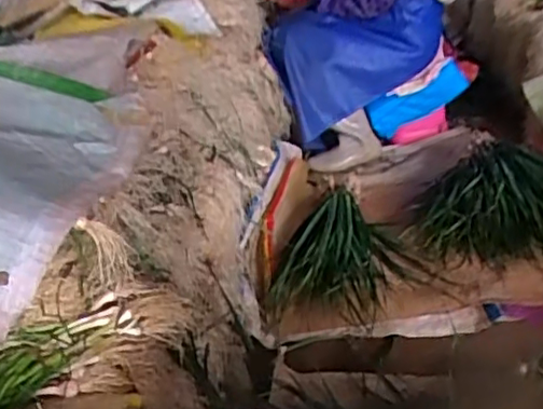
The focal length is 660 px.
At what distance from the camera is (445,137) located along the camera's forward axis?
2.288 m

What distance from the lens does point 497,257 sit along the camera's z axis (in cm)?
144.8

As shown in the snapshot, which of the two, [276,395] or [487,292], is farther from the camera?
[487,292]

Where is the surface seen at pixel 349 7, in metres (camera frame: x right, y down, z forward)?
(0.262, -0.661, 2.221)

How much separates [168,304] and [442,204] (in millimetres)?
1051

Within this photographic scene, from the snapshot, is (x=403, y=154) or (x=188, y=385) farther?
(x=403, y=154)

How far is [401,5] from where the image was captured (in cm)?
217.9

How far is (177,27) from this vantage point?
50.69 inches

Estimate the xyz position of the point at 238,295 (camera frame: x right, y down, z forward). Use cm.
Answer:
(-5.6, 15.3, 111.3)

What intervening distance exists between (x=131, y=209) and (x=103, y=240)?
5.29 inches

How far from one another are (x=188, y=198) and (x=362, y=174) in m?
1.097

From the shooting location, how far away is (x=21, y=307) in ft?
2.052

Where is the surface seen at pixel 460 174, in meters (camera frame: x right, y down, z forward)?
(0.504, -0.080, 1.760)

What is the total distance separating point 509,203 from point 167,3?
89.8cm

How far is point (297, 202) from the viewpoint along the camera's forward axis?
5.990ft

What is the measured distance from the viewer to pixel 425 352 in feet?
4.019

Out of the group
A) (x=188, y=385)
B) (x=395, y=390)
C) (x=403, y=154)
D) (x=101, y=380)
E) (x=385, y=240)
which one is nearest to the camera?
(x=101, y=380)

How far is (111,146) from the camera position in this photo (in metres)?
0.790

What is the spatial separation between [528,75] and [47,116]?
2051 mm

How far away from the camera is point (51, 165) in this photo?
28.83 inches

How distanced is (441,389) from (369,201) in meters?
0.789

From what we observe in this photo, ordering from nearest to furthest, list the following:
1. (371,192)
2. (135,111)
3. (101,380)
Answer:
(101,380) → (135,111) → (371,192)
